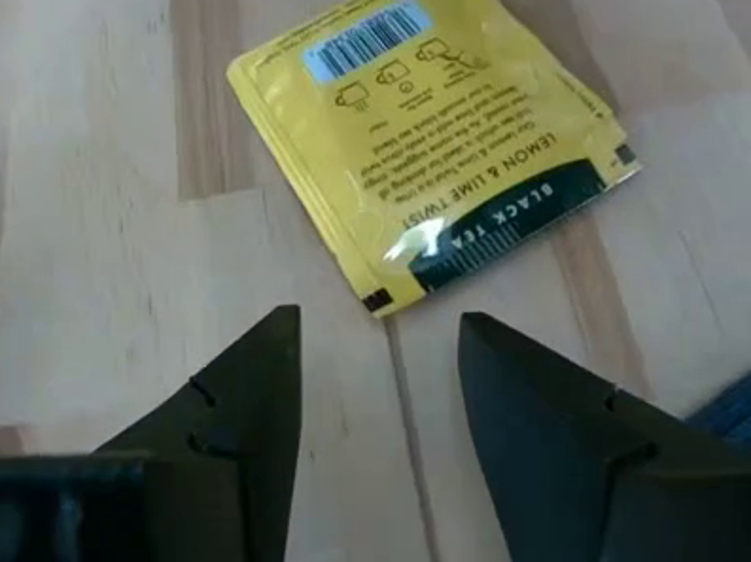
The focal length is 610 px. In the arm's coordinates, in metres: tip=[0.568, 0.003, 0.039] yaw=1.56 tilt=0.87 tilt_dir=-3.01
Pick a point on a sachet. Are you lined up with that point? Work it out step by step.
Sachet: pixel (432, 129)
Going straight down, the gripper lands at: (394, 355)
Gap right in the picture ≈ 0.011 m
Gap up in the picture ≈ 0.046 m
Picture right, in the arm's axes = (cos(yaw), sin(yaw)) = (cos(1.56), sin(1.56)) = (0.011, 1.000)
Picture up, in the arm's axes = (-sin(yaw), cos(yaw)) = (-1.000, 0.011)
Move = gap right · picture right + gap up · picture up = 0.011 · (0.011, 1.000) + 0.046 · (-1.000, 0.011) = (-0.046, 0.012) m
New position = tip + move = (0.568, 0.003) + (-0.046, 0.012) = (0.522, 0.015) m
Distance to move = √((-0.046)² + 0.012²) = 0.048 m
Lined up (within 0.02 m)? 0.048 ≥ 0.02, so no
